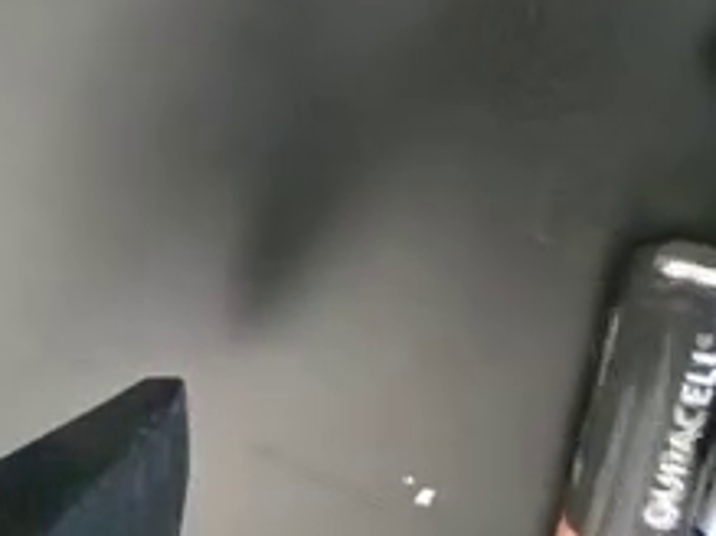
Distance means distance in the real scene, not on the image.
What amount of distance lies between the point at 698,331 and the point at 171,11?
2.49 inches

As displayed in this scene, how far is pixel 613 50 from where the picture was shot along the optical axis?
0.347 ft

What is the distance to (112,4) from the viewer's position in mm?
110

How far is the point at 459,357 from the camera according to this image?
0.393 ft

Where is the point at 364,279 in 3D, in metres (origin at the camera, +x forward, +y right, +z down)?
(0.118, 0.001, 0.001)

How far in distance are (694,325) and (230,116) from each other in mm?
53

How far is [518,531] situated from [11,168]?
72 millimetres

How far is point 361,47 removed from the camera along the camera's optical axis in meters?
0.11

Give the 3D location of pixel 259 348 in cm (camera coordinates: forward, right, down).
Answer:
(12.3, -1.1, 0.9)

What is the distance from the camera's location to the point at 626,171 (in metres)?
0.11

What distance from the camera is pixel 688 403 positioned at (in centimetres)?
10.9

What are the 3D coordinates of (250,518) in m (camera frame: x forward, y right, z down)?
(0.131, -0.013, 0.031)

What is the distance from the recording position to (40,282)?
12.3 centimetres

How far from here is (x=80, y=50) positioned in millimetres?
112

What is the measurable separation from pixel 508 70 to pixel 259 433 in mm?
52

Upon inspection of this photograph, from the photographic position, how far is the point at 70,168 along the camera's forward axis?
0.12 m

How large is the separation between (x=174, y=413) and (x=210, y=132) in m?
0.03
